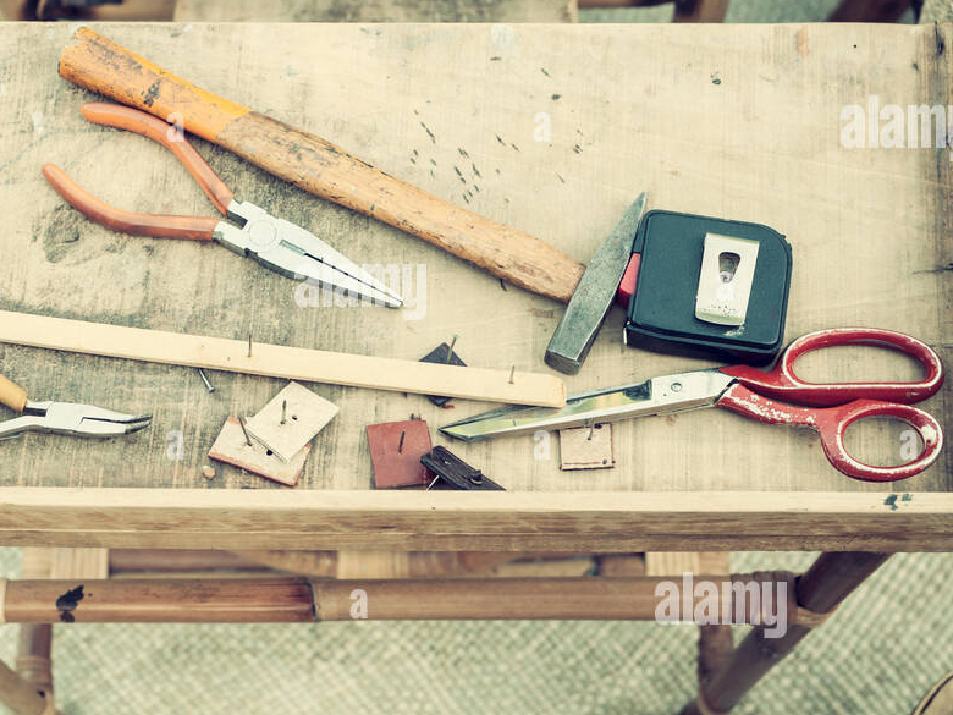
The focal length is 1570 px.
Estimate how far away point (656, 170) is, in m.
0.761
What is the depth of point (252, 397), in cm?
72.3
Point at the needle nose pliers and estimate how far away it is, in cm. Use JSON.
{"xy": [229, 230], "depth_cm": 74.2}
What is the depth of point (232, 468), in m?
0.710
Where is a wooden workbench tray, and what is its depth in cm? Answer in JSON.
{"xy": [445, 139], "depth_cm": 77.4}
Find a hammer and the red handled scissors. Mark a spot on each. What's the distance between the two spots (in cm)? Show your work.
Hammer: at (367, 190), depth ≈ 74.6 cm
Red handled scissors: at (758, 400), depth ≈ 70.4 cm
Difference across the image ≈ 20.0 cm
Depth difference = 74.6 - 70.4 = 4.2 cm
Total distance = √(difference across the image² + depth difference²) = √(20.0² + 4.2²) = 20.4 cm
